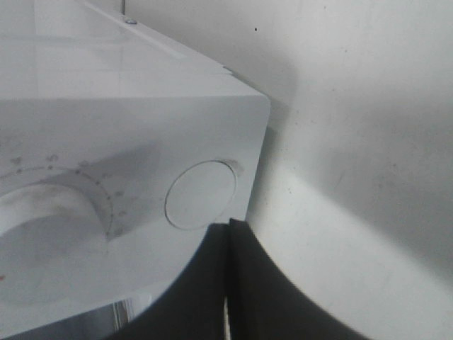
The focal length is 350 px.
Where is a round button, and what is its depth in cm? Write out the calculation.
Position in the image: (200, 195)
Edges: (171, 223), (227, 167)
Span in pixels = √((227 - 171)² + (223 - 167)²) = 79 px
True span ≈ 3.4 cm
Depth = focal length · true span / span in pixels = 350 · 3.4 / 79 = 15.1 cm
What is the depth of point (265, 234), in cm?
19.6
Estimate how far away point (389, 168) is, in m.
0.129
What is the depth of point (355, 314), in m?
0.149
